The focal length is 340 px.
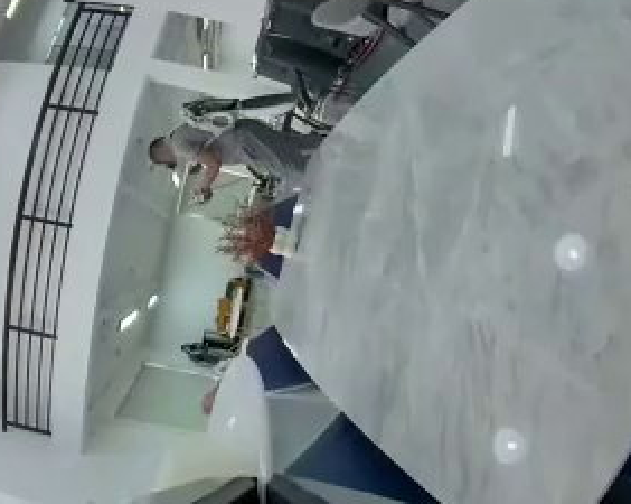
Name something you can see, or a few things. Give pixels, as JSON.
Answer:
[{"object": "plate", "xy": [231, 408]}]

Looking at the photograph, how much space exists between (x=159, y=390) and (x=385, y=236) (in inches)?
254.65

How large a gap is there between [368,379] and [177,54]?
18.570 ft

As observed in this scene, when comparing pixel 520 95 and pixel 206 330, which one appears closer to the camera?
pixel 520 95

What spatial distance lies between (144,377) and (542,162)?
708.9 cm

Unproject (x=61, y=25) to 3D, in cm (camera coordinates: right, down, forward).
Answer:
(-338.2, -339.8, 368.8)

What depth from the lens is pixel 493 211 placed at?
350mm

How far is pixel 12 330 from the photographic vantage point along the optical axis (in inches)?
130.69

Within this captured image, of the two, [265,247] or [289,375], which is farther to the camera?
[265,247]

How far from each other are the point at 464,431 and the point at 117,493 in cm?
468.9

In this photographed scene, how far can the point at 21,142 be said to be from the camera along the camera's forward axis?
11.245ft

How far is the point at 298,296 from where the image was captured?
0.962 metres

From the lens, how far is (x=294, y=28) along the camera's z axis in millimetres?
3047

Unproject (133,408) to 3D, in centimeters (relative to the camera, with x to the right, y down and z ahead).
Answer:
(-307.8, 261.8, 483.0)

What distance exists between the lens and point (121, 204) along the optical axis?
398.4 centimetres

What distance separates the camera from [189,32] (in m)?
4.786

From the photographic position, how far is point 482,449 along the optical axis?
0.872 ft

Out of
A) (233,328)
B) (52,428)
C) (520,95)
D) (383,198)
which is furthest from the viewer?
(233,328)
